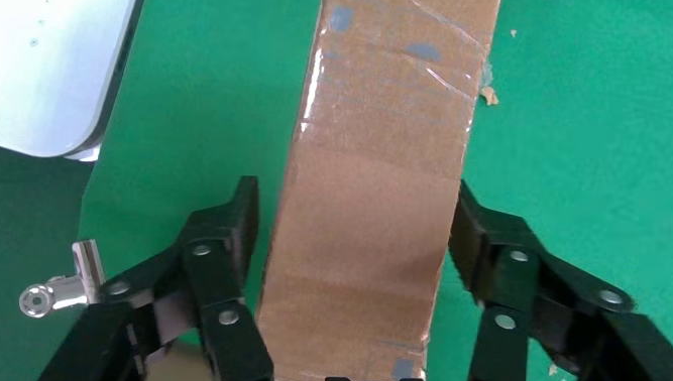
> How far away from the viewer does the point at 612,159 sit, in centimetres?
~36.1 cm
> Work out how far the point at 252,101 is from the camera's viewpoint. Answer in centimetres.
~34.4 cm
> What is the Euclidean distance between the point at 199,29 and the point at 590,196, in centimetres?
~34.5 cm
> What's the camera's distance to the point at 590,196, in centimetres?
~36.1 cm
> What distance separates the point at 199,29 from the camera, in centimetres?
~34.7 cm
